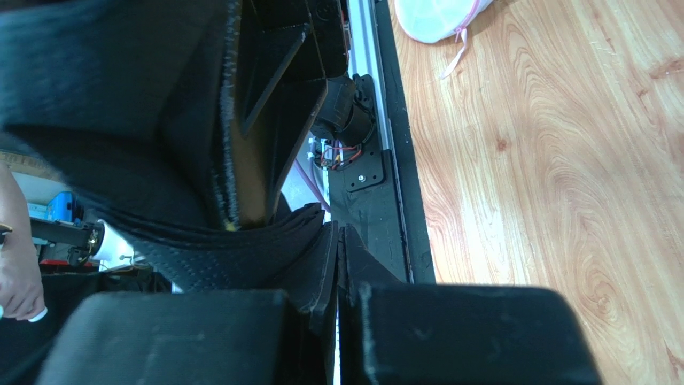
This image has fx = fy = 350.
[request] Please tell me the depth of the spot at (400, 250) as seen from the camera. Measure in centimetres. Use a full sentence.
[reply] The spot at (400, 250) lies at roughly 48.0cm from the camera.
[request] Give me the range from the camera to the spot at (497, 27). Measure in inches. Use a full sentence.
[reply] Along the camera's viewing axis, the spot at (497, 27) is 18.7in out.
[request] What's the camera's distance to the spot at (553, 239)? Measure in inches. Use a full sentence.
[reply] The camera sees the spot at (553, 239) at a depth of 14.7in.
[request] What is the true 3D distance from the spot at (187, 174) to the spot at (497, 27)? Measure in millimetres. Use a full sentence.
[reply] As the crow flies, the spot at (187, 174) to the spot at (497, 27) is 528mm.
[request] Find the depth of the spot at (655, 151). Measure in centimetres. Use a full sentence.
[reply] The range from the camera to the spot at (655, 151) is 34.1cm.
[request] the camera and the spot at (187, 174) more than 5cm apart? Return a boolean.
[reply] true
